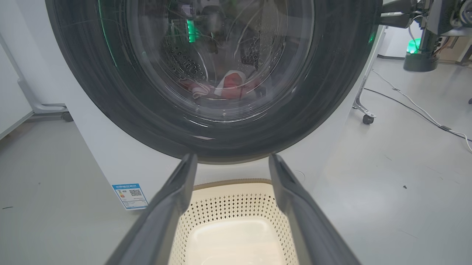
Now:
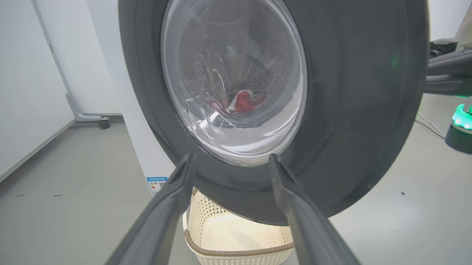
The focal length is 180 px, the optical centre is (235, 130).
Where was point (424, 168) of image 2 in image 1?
[421, 158]
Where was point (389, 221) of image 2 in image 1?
[394, 219]
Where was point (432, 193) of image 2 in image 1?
[432, 185]
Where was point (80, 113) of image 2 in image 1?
[38, 104]
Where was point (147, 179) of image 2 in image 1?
[113, 186]
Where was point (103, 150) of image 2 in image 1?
[66, 147]
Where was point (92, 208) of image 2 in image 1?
[50, 221]
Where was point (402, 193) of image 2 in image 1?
[403, 186]
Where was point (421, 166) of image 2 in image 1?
[417, 156]
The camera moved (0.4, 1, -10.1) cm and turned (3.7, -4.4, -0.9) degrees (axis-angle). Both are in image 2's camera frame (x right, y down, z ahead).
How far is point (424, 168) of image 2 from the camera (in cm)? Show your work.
Same point in image 1: (421, 158)
Lens distortion: too large to triangulate
Depth by eye: about 77.3 cm
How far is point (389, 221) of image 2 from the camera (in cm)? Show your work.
Same point in image 1: (394, 219)
Lens distortion: too large to triangulate
Depth by eye: about 55.0 cm
